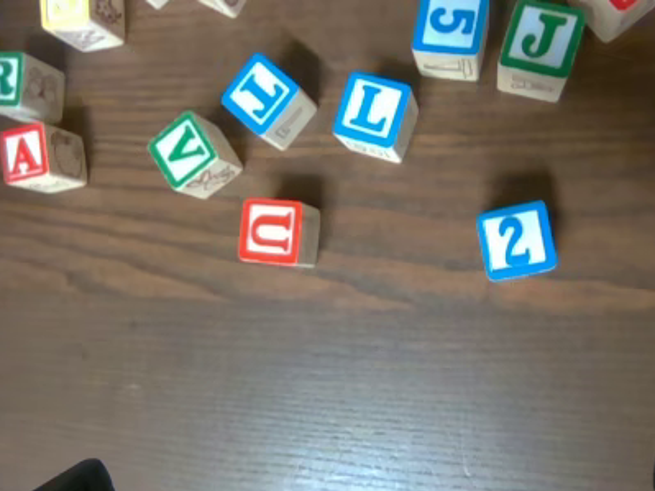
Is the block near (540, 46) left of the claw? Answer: No
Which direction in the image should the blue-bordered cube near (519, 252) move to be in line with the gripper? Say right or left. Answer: Left
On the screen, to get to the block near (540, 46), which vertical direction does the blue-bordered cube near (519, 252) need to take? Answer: Up
